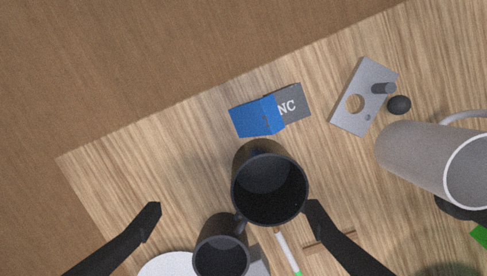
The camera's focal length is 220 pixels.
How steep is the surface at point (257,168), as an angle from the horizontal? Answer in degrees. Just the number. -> 0
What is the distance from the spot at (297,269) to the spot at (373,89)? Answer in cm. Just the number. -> 29.8
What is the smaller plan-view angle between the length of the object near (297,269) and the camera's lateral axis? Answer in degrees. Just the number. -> 64
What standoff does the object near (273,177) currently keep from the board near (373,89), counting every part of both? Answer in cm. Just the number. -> 7.0
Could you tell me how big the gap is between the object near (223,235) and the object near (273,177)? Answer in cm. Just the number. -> 0.8
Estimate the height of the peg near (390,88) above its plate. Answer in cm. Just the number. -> 2.9
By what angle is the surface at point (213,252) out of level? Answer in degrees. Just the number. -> 82
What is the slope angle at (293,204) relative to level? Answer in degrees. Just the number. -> 90
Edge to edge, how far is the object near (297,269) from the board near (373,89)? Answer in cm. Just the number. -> 16.9
